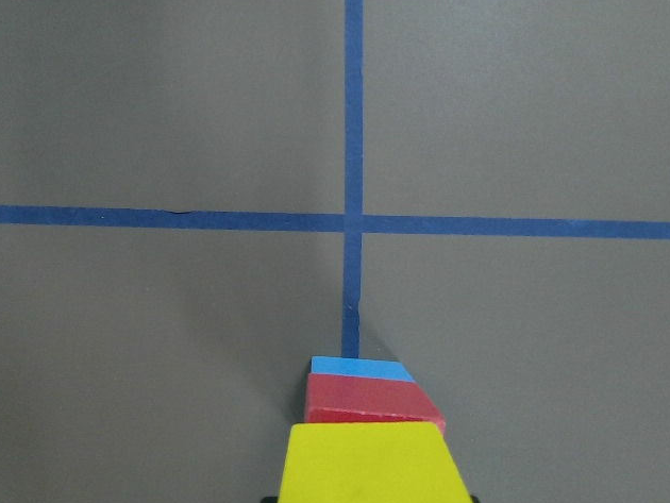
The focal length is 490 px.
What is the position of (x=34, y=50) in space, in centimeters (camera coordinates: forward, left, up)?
(26.9, 16.5, 11.0)

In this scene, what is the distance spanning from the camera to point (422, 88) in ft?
0.909

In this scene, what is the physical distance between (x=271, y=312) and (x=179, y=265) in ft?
0.188

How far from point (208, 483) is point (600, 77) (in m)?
0.318

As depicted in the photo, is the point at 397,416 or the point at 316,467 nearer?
the point at 316,467

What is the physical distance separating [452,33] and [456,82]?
0.027 meters

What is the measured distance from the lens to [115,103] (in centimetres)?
27.1

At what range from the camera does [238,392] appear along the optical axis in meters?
0.275

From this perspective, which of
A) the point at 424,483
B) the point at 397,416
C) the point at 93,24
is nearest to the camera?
the point at 424,483

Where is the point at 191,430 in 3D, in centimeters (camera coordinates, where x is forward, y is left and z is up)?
(27.4, 8.0, -10.0)

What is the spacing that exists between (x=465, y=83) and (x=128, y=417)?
265mm

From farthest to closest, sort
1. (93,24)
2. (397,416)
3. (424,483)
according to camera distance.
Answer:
(93,24) > (397,416) > (424,483)

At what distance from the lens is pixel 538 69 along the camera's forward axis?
0.915 feet

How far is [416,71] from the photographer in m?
0.277

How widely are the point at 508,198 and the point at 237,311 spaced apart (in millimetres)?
165

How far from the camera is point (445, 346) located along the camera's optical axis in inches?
10.97

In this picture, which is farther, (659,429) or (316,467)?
(659,429)

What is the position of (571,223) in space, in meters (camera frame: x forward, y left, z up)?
(0.280, -0.134, 0.016)

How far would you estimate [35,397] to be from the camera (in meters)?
0.271

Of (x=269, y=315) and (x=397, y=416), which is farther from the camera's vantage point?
(x=269, y=315)

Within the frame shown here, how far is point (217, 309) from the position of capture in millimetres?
274

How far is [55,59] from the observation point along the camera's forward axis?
270 millimetres

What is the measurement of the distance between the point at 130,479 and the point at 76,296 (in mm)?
106
